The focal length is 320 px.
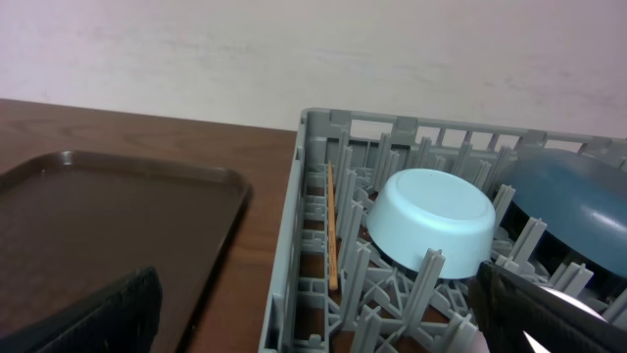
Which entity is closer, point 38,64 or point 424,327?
point 424,327

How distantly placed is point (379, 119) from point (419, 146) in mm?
72

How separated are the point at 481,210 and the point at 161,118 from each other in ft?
1.895

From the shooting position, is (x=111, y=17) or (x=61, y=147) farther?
(x=111, y=17)

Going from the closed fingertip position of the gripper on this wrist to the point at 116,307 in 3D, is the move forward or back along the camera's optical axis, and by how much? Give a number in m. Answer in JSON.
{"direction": "back", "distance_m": 0.017}

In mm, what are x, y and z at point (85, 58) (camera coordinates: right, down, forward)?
(-415, -215, 580)

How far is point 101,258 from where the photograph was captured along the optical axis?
12.08 inches

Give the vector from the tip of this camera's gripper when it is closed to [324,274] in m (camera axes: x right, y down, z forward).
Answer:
(0.013, 0.057, 0.202)

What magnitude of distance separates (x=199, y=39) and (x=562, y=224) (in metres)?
0.571

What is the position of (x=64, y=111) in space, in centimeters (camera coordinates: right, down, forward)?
(-47.3, -12.2, 60.4)

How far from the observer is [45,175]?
1.371ft

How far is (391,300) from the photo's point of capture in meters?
0.286

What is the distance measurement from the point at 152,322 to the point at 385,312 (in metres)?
0.226

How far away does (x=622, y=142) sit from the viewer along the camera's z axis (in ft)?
1.472

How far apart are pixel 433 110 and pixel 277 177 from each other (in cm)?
31.9

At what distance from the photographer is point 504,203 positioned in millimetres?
320

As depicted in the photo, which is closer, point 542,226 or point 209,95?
point 542,226

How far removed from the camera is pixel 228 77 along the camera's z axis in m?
0.579

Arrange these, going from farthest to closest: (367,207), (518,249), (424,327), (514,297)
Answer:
(367,207) → (518,249) → (424,327) → (514,297)

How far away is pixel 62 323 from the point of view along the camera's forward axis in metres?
0.064

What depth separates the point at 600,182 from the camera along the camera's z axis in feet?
0.949

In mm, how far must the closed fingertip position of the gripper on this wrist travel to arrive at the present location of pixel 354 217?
181

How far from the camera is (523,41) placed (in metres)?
0.515

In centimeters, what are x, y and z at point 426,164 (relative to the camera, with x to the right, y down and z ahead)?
(17.1, -1.6, 46.8)

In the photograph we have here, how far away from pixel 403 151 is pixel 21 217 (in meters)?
0.477

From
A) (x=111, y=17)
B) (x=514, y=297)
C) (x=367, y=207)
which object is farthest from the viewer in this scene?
(x=111, y=17)

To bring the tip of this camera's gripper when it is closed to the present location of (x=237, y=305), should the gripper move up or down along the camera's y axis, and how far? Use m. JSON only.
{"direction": "down", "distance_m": 0.079}
